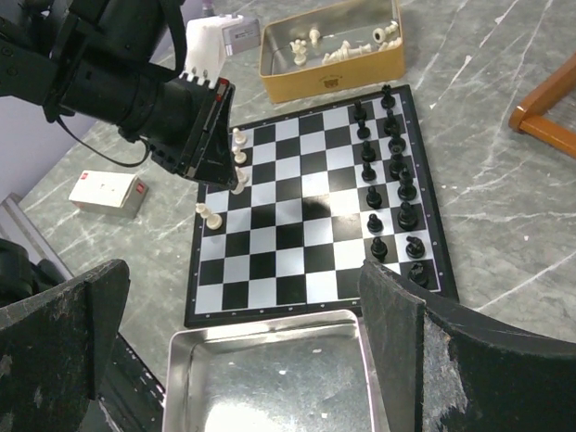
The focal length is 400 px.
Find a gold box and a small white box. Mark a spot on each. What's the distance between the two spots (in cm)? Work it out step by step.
Gold box: pixel (347, 20), depth ≈ 59.3 cm
Small white box: pixel (107, 194), depth ≈ 57.4 cm
Gap across the image ≈ 43.3 cm
Depth gap = 59.3 - 57.4 = 1.9 cm
Total distance = √(gap across the image² + depth gap²) = √(43.3² + 1.9²) = 43.3 cm
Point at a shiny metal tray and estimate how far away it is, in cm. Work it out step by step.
Position in the image: (268, 384)
Opposite edges: (168, 377), (367, 377)
Span in the image = 367 - 168 = 199 px
True span ≈ 19.5 cm
Distance = focal length × true span / span in the image = 400 × 19.5 / 199 = 39.2 cm
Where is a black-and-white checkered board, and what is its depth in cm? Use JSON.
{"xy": [275, 263], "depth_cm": 44.5}
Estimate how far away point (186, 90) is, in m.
0.36
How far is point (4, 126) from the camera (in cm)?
65.3
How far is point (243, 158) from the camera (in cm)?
53.0
